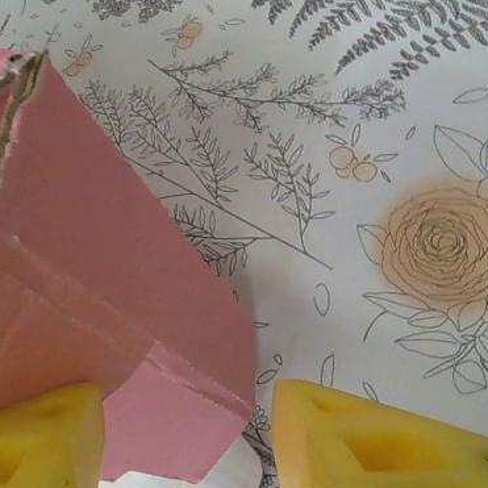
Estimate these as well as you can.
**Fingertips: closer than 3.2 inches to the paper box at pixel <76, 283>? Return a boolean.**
True

